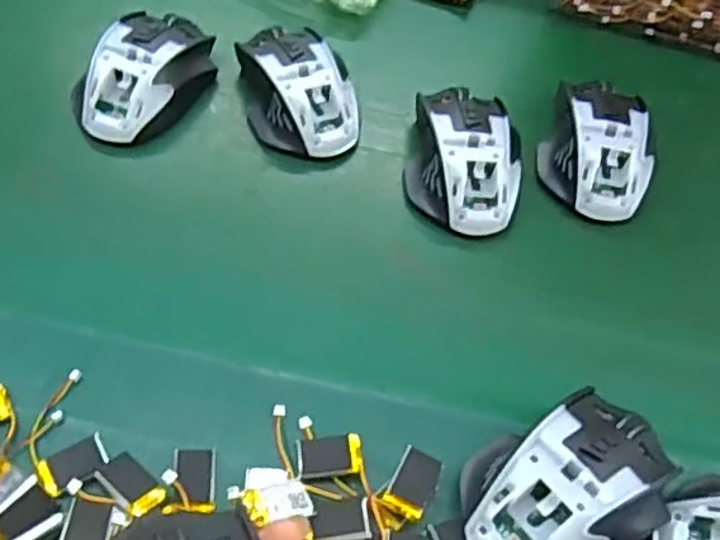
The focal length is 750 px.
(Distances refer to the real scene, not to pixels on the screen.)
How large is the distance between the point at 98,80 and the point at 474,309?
0.940 feet

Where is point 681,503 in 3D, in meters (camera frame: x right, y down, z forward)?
(0.159, 0.116, 0.380)

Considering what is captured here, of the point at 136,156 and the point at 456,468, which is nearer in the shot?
the point at 456,468

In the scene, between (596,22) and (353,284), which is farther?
(596,22)

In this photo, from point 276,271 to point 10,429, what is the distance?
0.582ft

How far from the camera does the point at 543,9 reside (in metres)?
0.63

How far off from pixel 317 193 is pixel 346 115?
5.8 cm

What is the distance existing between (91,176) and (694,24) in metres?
0.47

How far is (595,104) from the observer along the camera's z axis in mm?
511

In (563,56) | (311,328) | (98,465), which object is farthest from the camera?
(563,56)

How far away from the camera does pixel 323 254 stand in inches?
18.80

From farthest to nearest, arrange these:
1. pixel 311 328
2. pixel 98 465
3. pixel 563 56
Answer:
pixel 563 56
pixel 311 328
pixel 98 465

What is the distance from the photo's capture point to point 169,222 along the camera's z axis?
0.47m

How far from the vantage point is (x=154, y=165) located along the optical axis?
48.6 cm

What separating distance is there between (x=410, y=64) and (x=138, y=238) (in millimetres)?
257

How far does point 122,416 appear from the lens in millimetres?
383

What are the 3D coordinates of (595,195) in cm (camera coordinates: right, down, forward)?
(15.2, -4.8, 49.6)

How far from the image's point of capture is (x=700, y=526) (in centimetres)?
37.7

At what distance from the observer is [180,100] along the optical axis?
0.51 meters

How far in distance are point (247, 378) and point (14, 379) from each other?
4.85 inches

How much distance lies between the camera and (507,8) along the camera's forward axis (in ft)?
2.05

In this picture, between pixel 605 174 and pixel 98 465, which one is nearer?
pixel 98 465

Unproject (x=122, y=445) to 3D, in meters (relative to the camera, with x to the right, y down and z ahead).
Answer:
(-0.119, 0.088, 0.369)
